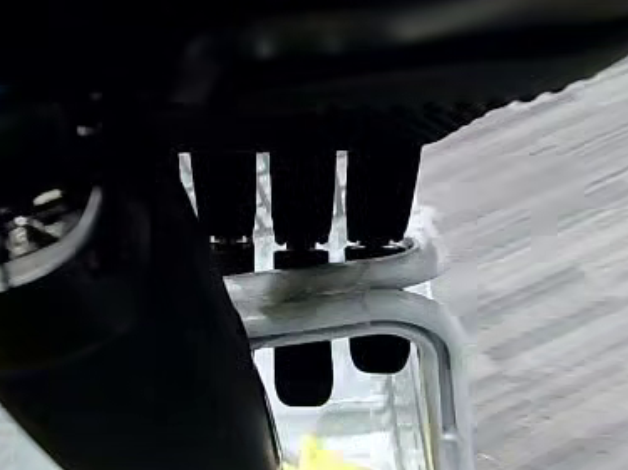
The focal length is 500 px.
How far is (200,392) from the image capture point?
0.072 m

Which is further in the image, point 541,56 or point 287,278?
point 287,278

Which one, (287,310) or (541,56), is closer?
(541,56)

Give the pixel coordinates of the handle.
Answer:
(347,306)

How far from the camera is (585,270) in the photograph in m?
0.888

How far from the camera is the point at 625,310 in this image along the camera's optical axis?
809 millimetres

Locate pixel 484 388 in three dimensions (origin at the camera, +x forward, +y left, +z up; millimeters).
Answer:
(732, -243, -222)

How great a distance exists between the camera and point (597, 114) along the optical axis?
1.270m

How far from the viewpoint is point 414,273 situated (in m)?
0.103

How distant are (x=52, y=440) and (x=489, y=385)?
0.750 metres

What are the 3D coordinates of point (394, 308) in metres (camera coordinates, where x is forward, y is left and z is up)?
(0.100, -0.016, -0.015)

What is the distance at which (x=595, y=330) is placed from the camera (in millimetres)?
788

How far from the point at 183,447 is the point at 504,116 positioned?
1.391 meters

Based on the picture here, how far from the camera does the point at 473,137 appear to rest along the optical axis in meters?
1.294

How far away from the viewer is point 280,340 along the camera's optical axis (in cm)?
9.7

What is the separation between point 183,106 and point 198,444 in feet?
0.169

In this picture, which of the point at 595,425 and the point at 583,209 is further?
the point at 583,209
